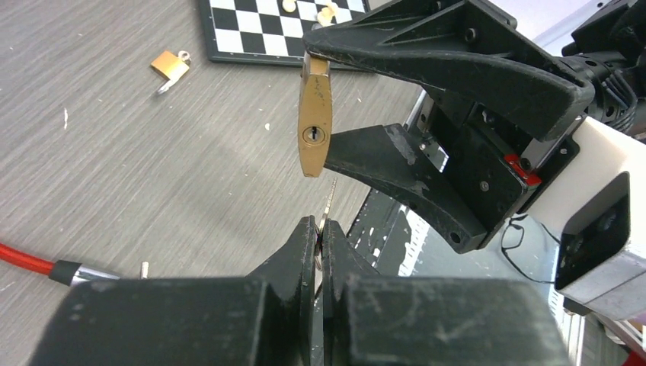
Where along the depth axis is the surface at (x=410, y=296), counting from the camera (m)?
0.033 m

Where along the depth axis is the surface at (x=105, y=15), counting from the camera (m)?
0.423 m

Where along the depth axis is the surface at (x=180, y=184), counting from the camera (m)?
0.413 m

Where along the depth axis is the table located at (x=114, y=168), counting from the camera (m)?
0.385 m

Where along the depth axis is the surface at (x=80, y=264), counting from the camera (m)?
0.333 m

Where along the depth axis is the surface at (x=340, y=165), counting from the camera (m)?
0.208 m

